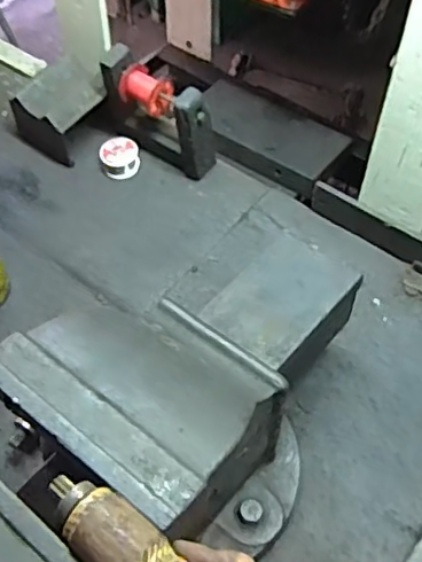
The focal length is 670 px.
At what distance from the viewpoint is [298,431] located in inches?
29.77

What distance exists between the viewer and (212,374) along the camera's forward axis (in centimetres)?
55.9

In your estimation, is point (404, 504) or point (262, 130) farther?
point (262, 130)

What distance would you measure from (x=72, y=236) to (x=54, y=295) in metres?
0.109

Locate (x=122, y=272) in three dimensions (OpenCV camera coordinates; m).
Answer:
(-0.122, -0.011, 0.903)

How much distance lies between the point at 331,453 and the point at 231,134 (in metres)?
0.730

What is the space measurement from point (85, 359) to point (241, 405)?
0.419 ft

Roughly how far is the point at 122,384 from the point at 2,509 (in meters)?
0.127

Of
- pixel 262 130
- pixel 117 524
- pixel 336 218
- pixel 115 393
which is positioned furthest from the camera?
pixel 262 130

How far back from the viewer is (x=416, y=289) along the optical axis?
2.877 feet

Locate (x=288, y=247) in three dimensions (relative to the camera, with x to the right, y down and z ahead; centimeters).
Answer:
(8.1, -3.5, 72.6)

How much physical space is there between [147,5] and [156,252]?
197.7 centimetres

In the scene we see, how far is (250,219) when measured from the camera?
952 millimetres

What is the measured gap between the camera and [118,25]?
267.8 centimetres

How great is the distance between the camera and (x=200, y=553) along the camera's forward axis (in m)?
0.403

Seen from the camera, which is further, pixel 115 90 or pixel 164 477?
pixel 115 90

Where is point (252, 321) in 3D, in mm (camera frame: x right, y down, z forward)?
(41, 41, 669)

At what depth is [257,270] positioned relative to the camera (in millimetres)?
709

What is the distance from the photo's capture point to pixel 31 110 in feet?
3.208

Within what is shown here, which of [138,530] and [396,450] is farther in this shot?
[396,450]

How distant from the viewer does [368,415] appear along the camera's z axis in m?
0.778

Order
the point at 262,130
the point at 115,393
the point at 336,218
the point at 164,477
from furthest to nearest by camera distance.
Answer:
1. the point at 262,130
2. the point at 336,218
3. the point at 115,393
4. the point at 164,477
